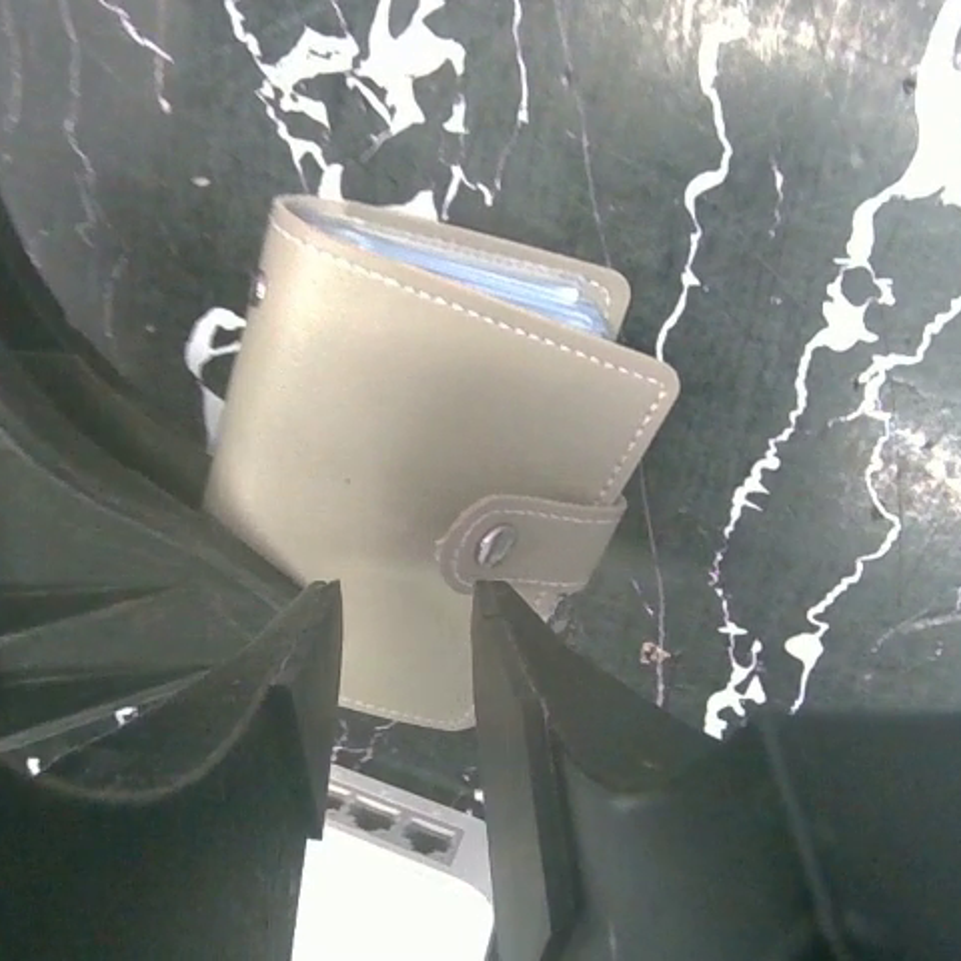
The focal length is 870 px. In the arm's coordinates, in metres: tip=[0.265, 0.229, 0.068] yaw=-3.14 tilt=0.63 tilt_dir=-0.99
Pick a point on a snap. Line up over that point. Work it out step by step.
Snap: pixel (491, 543)
Going straight down, the gripper lands at: (456, 540)
Error right in the picture ≈ 0.006 m
Error up in the picture ≈ -0.002 m
Picture right, in the arm's axes = (cos(yaw), sin(yaw)) = (cos(-3.14), sin(-3.14)) = (-1.000, -0.002)
Picture up, in the arm's axes = (-sin(yaw), cos(yaw)) = (0.002, -1.000)
Move = error right × picture right + error up × picture up = 0.006 × (-1.000, -0.002) + (-0.002) × (0.002, -1.000) = (-0.006, 0.002) m
Target = tip + move = (0.265, 0.229) + (-0.006, 0.002) = (0.259, 0.231) m
Distance to move = √((-0.006)² + 0.002²) = 0.006 m
Lined up to begin with (within 0.02 m)? 0.006 < 0.02, so yes
